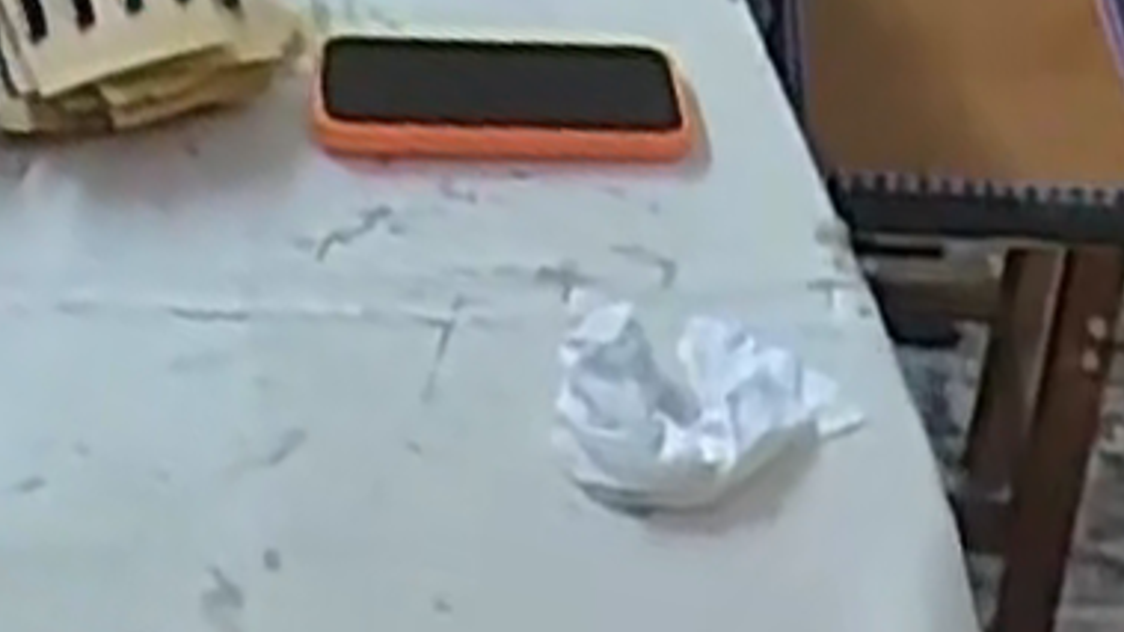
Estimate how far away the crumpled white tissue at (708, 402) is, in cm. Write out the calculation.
Edge pixels: (558, 365), (862, 418)
True span ≈ 11.7 cm
Span in pixels = sqrt((862 - 558)^2 + (418 - 365)^2) = 309 px
Focal length ≈ 2340 px
Distance = focal length * true span / span in pixels = 2340 * 11.7 / 309 = 88.6 cm
